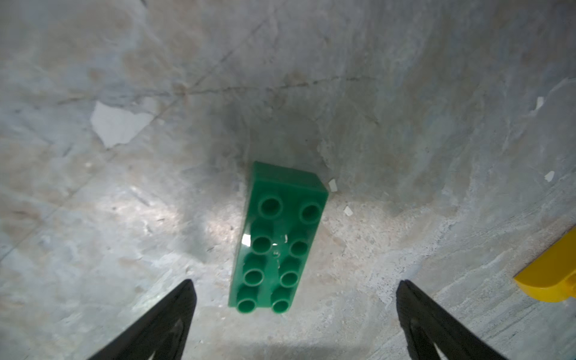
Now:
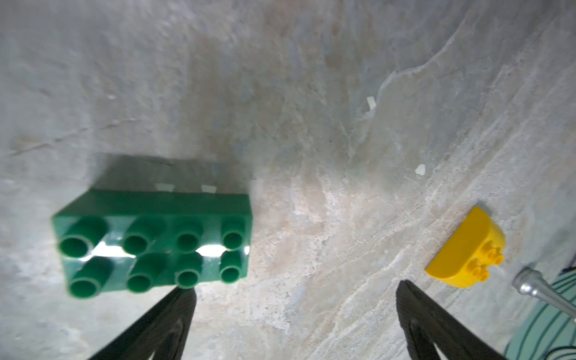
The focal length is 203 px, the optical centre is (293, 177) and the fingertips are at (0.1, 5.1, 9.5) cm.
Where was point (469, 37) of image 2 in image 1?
out of view
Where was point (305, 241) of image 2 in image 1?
[438, 221]
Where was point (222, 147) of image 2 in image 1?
[418, 116]
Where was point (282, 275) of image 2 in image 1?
[407, 249]
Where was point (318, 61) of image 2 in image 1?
[516, 55]
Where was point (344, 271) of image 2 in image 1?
[452, 260]
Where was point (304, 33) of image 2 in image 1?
[517, 29]
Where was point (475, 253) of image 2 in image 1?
[574, 270]
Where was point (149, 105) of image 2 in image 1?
[387, 67]
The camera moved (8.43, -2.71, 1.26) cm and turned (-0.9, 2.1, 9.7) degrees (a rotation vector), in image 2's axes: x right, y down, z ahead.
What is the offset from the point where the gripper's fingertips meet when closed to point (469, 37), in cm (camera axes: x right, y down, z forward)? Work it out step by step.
Match in image 1: out of view, so can't triangulate
Estimated depth ≈ 10.9 cm
Right of the camera ≈ 9.5 cm
Down from the camera ≈ -7.0 cm
Offset = (right, down, depth) - fingertips = (9.5, -7.0, 10.9) - (0.1, 5.1, 9.5) = (9.4, -12.1, 1.4) cm
Between the fingers? no
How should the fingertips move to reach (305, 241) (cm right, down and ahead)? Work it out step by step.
Match in image 1: (438, 221)
Lens distortion: small
With the camera's turn undone = (438, 221) rotated by (0.9, -2.1, -9.7) degrees = (432, 193)
Shift in x = 432 - 305 = 127 px
Pixels from centre = 432 - 293 = 139 px
Depth = (focal length · move right - pixels from centre · move ahead) / shift = (203 · 8.43 - 139 · 1.26) / 127 = (1711.29 - 175.14) / 127 = 1536.15 / 127 = 12.1 cm
Right of the camera ≈ 0.8 cm
Down from the camera ≈ 3.5 cm
Offset = (right, down, depth) - fingertips = (0.8, 3.5, 12.1) - (0.1, 5.1, 9.5) = (0.7, -1.6, 2.6) cm
Between the fingers? no
